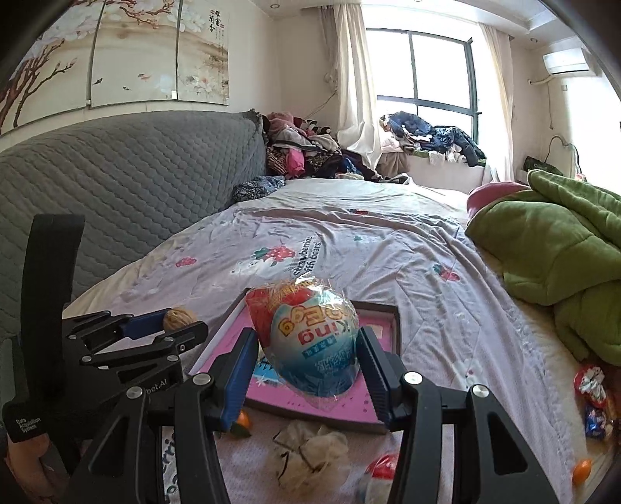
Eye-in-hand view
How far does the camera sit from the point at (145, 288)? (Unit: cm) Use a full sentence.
From the lens, the point at (145, 288) is about 51.7 cm away.
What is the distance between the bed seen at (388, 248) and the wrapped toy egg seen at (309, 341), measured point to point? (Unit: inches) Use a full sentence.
As the crow flies, the bed seen at (388, 248) to the wrapped toy egg seen at (309, 341) is 22.4 in.
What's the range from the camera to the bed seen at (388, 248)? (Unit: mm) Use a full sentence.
Seen from the camera, the bed seen at (388, 248) lies at a depth of 620 mm.
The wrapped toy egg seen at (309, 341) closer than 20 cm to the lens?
Yes
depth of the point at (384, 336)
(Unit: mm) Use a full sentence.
Relative to the camera, the point at (384, 336) sits at a depth of 374 mm.
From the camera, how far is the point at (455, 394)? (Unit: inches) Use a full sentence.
From the lens, the point at (455, 394) is about 2.7 in away.
